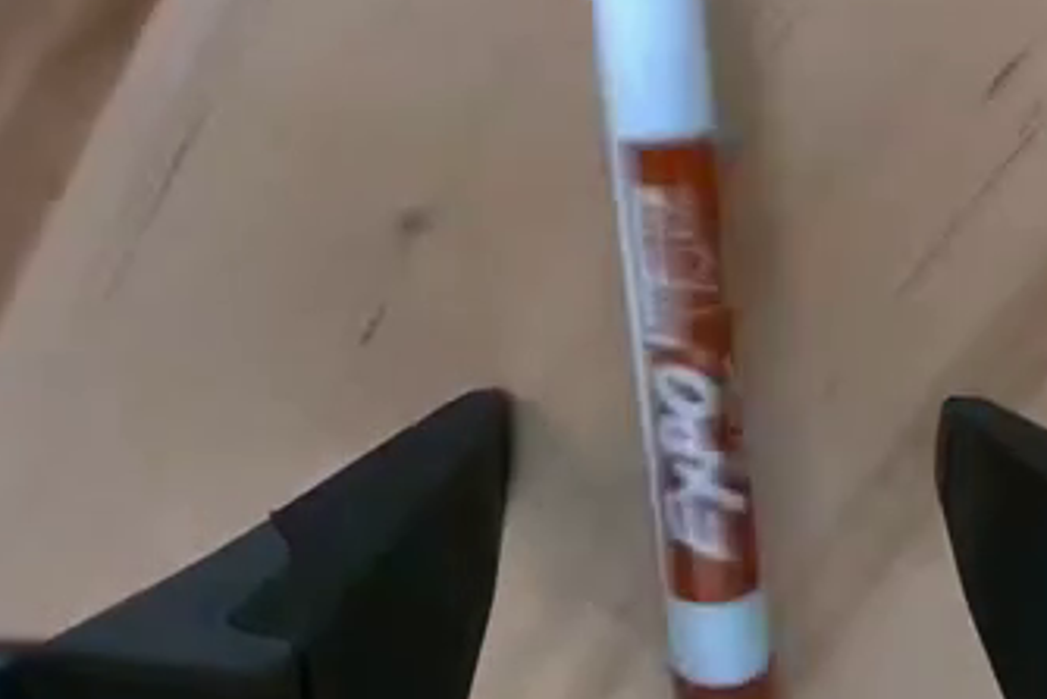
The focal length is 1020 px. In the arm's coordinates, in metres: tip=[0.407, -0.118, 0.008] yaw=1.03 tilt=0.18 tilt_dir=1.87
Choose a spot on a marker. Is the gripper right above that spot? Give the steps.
Marker: pixel (669, 327)
Spot straight below the gripper: (743, 449)
Gap right in the picture ≈ -0.009 m
Gap up in the picture ≈ 0.015 m
Picture right, in the arm's axes = (cos(yaw), sin(yaw)) = (cos(1.03), sin(1.03)) = (0.515, 0.857)
Picture up, in the arm's axes = (-sin(yaw), cos(yaw)) = (-0.857, 0.515)
Move = gap right * picture right + gap up * picture up = -0.009 * (0.515, 0.857) + 0.015 * (-0.857, 0.515) = (-0.017, 0.000) m
New position = tip + move = (0.407, -0.118) + (-0.017, 0.000) = (0.390, -0.118) m
Distance to move = sqrt((-0.017)^2 + 0.000^2) = 0.017 m
Lined up (within 0.02 m)? 0.017 < 0.02, so yes
